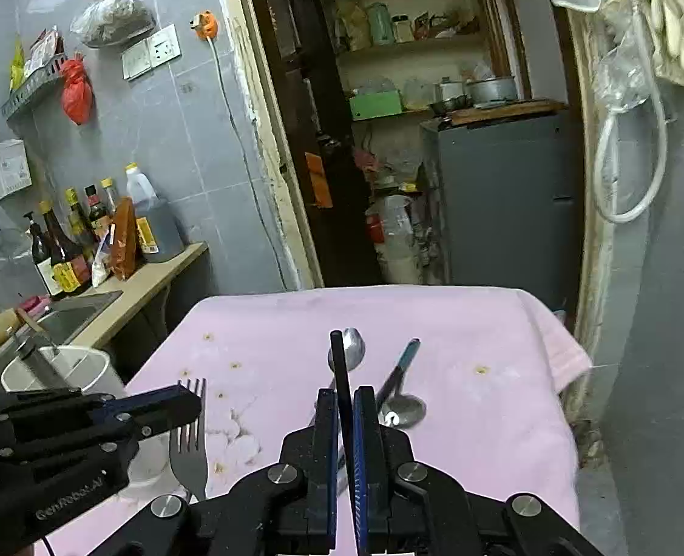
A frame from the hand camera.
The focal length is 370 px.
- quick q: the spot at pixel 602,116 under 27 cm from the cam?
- No
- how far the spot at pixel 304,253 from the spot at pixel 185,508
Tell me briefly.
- I get 81.3 cm.
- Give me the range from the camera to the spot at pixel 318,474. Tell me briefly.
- I'd estimate 7.7 cm.
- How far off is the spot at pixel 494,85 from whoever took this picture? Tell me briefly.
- I'd estimate 113.3 cm.
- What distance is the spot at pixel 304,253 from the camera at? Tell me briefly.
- It's 86.4 cm away.
